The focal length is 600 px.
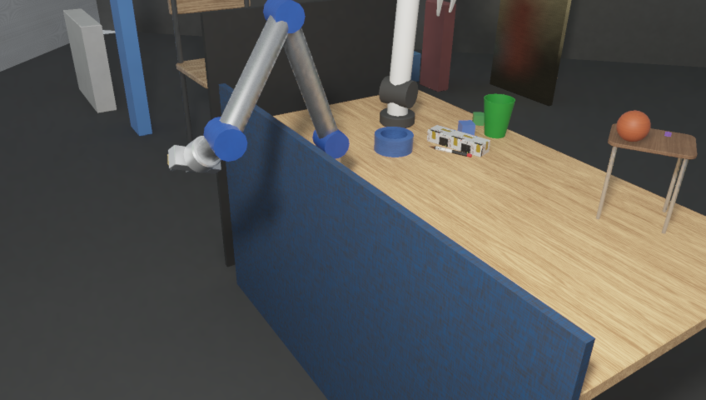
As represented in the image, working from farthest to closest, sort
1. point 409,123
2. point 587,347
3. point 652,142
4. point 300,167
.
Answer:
point 409,123
point 300,167
point 652,142
point 587,347

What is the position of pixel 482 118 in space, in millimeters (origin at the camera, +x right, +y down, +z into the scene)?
(407, -255, 1884)

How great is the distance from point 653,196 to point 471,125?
0.536 meters

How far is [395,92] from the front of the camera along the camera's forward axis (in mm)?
1816

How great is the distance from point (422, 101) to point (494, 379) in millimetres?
1254

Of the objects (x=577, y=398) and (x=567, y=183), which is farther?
(x=567, y=183)

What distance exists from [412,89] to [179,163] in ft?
2.819

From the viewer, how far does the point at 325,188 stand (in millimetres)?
1377

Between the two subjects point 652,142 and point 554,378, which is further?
point 652,142

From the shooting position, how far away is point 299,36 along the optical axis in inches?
49.95

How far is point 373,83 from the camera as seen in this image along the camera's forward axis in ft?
7.434

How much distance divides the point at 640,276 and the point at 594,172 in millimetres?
478

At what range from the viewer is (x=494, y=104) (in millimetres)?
1746

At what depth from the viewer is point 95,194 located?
2.728 meters

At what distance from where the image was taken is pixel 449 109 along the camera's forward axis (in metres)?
2.021

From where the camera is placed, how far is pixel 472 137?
171.5 centimetres

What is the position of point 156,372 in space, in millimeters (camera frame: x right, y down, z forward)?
(-581, 507, 1769)

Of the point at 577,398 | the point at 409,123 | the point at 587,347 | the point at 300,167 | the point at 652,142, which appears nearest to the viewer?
the point at 587,347

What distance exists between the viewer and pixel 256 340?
1.896 meters

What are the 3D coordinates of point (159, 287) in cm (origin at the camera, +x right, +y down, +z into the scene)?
(-68.8, 30.9, 213.0)

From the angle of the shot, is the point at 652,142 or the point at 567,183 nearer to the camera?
the point at 652,142

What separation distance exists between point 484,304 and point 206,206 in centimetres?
188.0

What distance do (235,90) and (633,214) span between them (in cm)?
95.5
